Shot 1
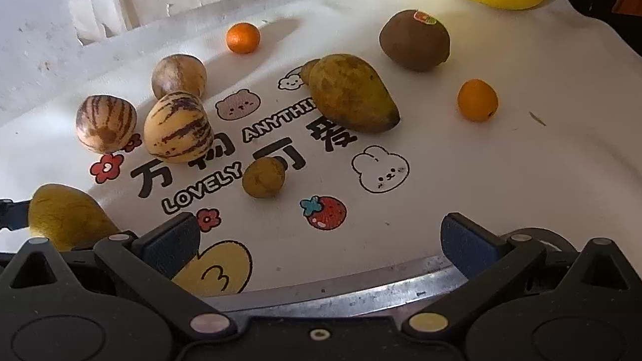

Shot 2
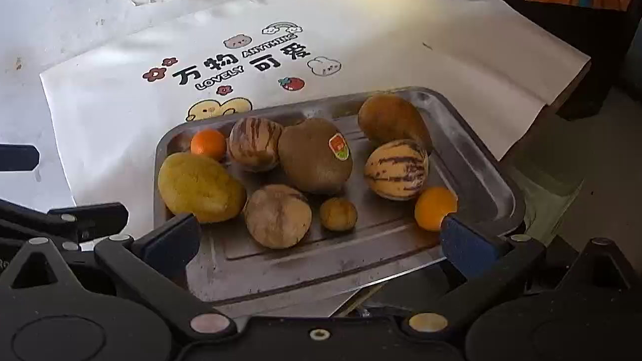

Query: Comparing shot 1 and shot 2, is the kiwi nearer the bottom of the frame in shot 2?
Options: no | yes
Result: yes
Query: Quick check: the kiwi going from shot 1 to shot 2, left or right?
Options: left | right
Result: left
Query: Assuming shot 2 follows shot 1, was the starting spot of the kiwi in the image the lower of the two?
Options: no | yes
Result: no
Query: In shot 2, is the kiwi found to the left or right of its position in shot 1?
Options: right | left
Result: left
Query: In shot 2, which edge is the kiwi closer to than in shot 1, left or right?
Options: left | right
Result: left
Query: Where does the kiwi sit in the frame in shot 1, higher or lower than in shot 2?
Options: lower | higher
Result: higher
